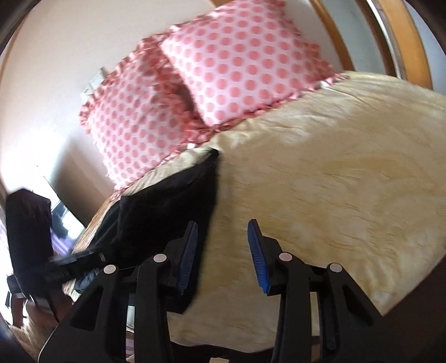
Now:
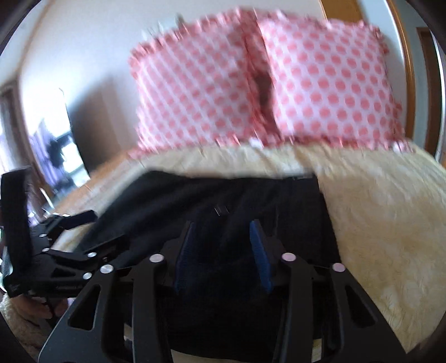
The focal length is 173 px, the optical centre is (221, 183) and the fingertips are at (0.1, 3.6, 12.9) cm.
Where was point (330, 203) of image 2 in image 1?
[234, 168]
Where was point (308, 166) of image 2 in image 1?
[226, 145]
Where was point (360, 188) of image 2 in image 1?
[272, 140]
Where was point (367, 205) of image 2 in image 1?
[278, 152]
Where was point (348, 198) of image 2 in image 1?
[257, 154]
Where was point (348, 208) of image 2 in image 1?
[255, 164]
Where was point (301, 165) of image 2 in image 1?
[220, 147]
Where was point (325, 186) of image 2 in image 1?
[235, 155]
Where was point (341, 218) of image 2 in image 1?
[244, 176]
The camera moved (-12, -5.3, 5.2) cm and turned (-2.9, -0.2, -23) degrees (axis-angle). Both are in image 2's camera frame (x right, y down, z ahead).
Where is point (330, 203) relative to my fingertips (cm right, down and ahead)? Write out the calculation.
Same point in image 1: (234, 168)
Lens distortion: too large to triangulate
Depth ≈ 23.3 cm
Right of the camera ≈ 17.3 cm
Down from the camera ≈ 3.1 cm
From the fingertips = (right, down, depth) − fingertips = (17.3, 3.1, 23.3) − (0.1, 3.6, 12.9) = (17.2, -0.5, 10.4) cm
Between the fingers? no
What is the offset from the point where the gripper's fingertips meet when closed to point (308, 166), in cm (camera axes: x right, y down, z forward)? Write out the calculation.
Same point in image 1: (226, 145)
Lens distortion: too large to triangulate
Depth ≈ 29.9 cm
Right of the camera ≈ 16.6 cm
Down from the camera ≈ -3.4 cm
From the fingertips = (right, down, depth) − fingertips = (16.6, -3.4, 29.9) − (0.1, 3.6, 12.9) = (16.5, -7.0, 17.0) cm
Between the fingers? no
